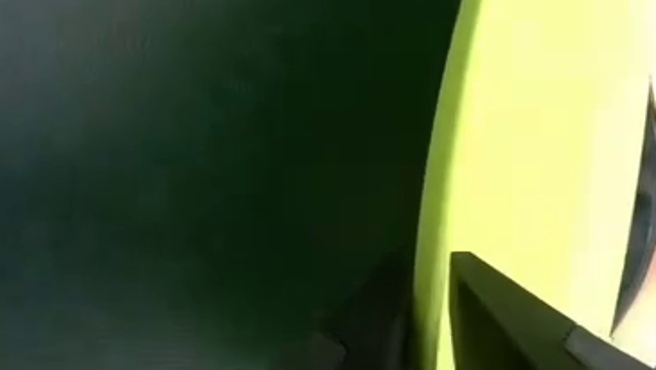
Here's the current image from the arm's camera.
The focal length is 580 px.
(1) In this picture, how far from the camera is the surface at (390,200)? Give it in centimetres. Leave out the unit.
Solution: 20.4
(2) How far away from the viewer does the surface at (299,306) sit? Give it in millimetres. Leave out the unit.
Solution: 186
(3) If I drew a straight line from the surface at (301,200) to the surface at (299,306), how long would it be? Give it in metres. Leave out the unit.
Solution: 0.034
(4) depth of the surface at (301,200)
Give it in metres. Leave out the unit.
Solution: 0.182
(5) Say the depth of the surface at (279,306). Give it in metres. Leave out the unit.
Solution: 0.181
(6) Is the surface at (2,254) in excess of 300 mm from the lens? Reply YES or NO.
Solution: NO.
